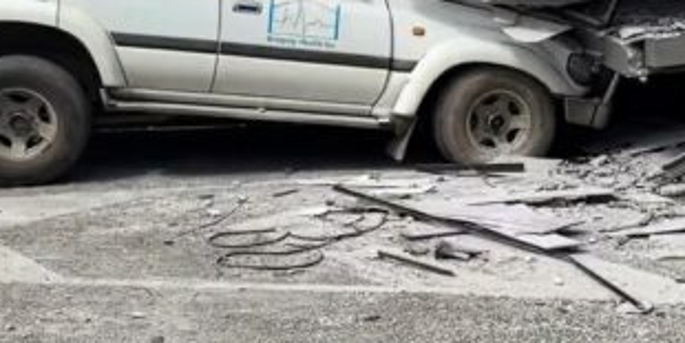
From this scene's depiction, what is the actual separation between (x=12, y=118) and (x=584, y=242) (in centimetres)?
359

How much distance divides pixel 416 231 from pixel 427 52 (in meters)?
1.71

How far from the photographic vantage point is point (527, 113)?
27.0ft

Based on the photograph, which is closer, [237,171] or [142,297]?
[142,297]

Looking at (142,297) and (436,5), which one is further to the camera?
(436,5)

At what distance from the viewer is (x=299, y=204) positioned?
24.5 feet

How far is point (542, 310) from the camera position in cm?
547

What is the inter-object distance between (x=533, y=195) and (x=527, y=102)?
3.92 feet

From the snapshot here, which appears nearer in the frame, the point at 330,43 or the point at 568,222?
the point at 568,222

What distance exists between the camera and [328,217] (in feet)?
23.4

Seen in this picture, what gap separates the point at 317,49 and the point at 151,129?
2269 millimetres

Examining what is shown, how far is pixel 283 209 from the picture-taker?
7.40 meters

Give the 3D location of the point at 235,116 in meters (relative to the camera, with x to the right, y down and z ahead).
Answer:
(-0.65, -0.34, 8.28)

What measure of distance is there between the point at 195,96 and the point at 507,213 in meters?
2.31

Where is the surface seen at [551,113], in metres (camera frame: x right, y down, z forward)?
(1.30, -0.35, 8.23)

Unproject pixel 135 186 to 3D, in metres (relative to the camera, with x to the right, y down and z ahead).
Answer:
(-1.22, 0.09, 8.22)

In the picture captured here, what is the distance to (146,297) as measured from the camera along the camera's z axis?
19.2 ft

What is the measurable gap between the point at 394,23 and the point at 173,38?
51.7 inches

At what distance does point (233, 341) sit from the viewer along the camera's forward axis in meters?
5.21

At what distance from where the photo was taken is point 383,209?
7214 mm

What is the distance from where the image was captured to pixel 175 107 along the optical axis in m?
8.21
